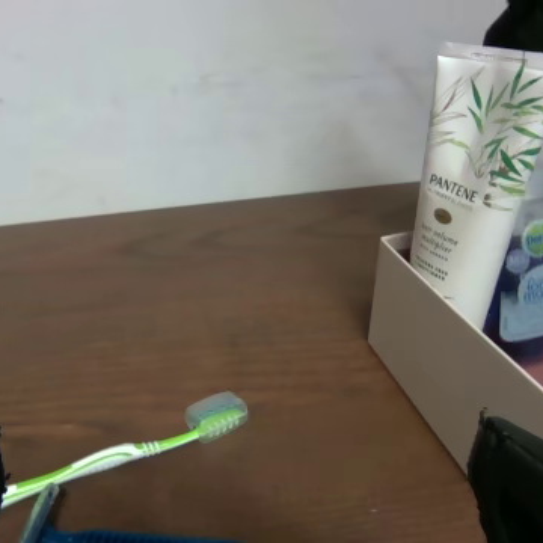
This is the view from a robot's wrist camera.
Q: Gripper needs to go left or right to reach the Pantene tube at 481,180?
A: That's right.
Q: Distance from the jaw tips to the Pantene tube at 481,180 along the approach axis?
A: Something like 18.4 cm.
